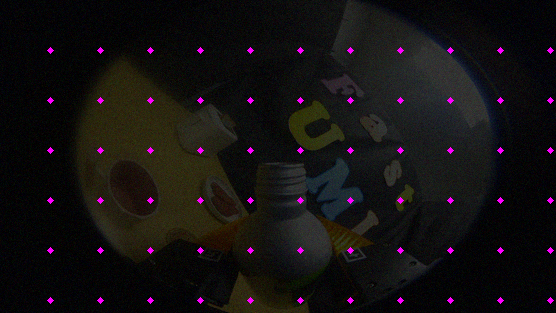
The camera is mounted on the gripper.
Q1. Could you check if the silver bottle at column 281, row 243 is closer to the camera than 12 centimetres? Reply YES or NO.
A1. YES.

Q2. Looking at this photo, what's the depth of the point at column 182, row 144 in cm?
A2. Around 40.5 centimetres.

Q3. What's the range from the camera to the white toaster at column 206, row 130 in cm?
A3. Around 40.4 centimetres.

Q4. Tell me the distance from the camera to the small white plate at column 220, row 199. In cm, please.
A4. Around 43.0 centimetres.

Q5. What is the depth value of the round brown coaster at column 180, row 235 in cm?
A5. Around 19.4 centimetres.

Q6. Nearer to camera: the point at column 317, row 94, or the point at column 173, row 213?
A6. The point at column 173, row 213.

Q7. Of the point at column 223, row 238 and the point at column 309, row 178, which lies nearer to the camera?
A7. The point at column 223, row 238.

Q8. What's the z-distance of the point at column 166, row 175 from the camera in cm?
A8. Around 28.1 centimetres.

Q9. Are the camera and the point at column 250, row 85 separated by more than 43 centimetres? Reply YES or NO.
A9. YES.

